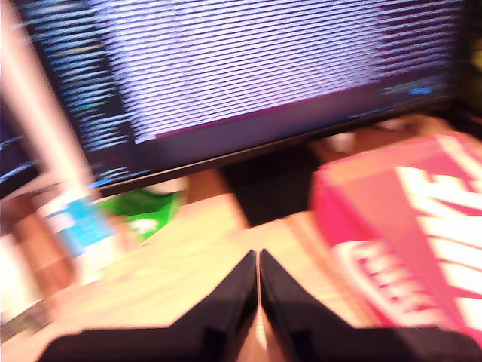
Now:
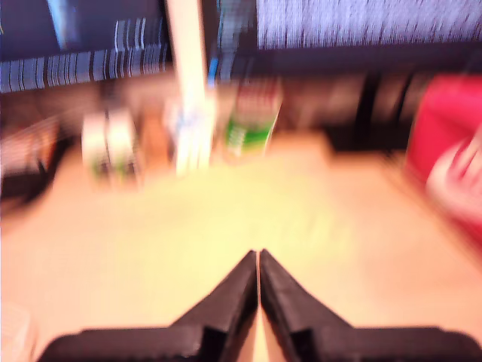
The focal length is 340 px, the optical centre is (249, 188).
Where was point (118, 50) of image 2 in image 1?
out of view
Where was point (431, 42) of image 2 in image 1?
[319, 114]
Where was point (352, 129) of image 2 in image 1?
[260, 184]
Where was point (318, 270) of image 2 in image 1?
out of view
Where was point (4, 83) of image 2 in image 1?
out of view
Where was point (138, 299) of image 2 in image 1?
out of view
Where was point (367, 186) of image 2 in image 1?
hidden
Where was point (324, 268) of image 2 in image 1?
out of view
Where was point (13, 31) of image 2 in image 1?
out of view
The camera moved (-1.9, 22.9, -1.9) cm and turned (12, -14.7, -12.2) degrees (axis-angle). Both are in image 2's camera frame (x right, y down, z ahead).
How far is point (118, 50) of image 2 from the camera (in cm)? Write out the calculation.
Same point in image 1: out of view, so can't triangulate
Depth ≈ 48.4 cm
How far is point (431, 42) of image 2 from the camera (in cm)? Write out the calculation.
Same point in image 1: (319, 114)
Lens distortion: small
Corrected for the turn = (319, 114) rotated by (-12, 14.7, 12.2) degrees = (422, 210)
Disparity in y = 210 - 42 = 168 px
Pixels from centre = 210 - 188 = 22 px
Depth = (focal length × move down - pixels from centre × move ahead) / disparity = (340 × 22.9 - 22 × (-1.9)) / 168 = (7786 - (-41.8)) / 168 = 7827.8 / 168 = 46.6 cm
